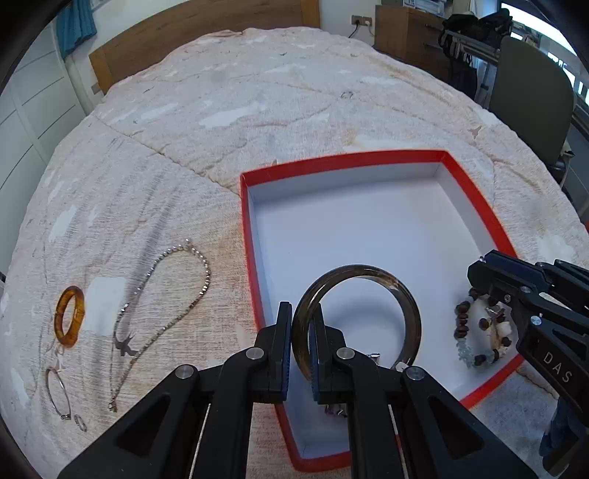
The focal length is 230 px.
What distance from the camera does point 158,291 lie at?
0.539ft

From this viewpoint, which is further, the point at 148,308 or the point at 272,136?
the point at 272,136

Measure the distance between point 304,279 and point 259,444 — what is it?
0.408ft

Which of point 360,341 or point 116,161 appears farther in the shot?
point 116,161

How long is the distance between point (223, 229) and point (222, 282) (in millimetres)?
51

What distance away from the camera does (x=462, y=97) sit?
340mm

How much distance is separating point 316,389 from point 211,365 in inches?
3.93

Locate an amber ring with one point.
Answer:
(69,316)

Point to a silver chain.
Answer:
(165, 309)

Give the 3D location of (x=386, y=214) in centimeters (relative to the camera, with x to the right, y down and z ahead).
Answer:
(7.8, -3.3, 19.2)

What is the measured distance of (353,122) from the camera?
0.924 ft

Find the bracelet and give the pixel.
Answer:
(464,331)

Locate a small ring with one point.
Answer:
(80, 422)

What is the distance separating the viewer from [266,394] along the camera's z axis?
0.216 ft

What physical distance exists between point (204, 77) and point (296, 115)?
506 millimetres

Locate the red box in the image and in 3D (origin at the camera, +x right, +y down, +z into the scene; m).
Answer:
(475, 192), at (0.165, -0.055, 0.161)

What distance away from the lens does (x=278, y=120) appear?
298 millimetres

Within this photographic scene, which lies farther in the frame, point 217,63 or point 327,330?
point 217,63

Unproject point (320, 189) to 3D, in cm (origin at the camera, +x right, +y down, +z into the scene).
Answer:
(1.8, -5.5, 19.7)

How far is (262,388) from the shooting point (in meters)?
0.067

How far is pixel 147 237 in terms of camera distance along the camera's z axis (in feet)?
0.637

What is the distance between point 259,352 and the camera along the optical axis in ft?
0.260

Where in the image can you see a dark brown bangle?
(409, 313)
